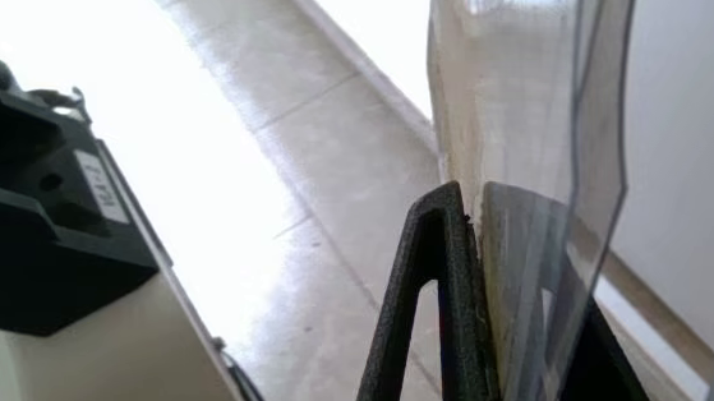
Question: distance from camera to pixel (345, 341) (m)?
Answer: approximately 1.545 meters

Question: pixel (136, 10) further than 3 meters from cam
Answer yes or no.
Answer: no

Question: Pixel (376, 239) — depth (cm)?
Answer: approximately 166.6 centimeters

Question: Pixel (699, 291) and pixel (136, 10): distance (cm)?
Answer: approximately 174.6 centimeters

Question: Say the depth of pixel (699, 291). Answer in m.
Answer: approximately 1.096 meters

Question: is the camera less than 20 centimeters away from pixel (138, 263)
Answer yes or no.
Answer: no

